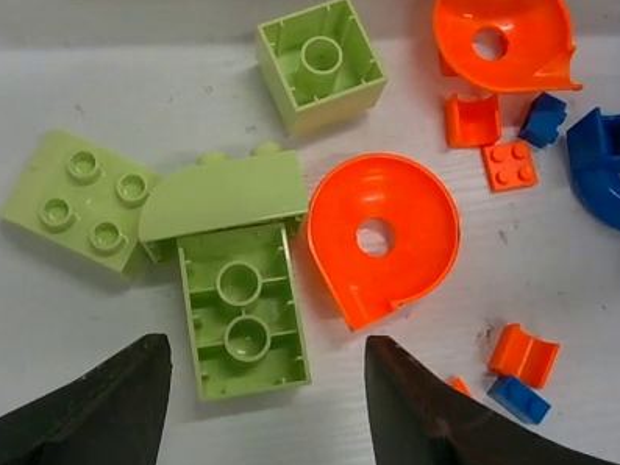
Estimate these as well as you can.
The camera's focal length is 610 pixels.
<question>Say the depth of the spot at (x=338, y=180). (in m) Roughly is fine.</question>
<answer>0.19 metres</answer>
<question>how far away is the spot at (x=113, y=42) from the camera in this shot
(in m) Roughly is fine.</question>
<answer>0.21 metres</answer>
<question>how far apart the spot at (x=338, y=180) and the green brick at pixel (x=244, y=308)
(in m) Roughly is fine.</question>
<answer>0.05 metres</answer>
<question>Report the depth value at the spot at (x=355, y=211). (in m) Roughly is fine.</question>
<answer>0.19 metres</answer>
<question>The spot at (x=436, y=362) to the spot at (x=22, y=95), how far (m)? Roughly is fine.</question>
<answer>0.16 metres</answer>
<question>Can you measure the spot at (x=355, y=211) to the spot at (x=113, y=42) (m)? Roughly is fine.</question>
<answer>0.10 metres</answer>
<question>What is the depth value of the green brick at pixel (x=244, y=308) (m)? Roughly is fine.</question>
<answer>0.17 metres</answer>
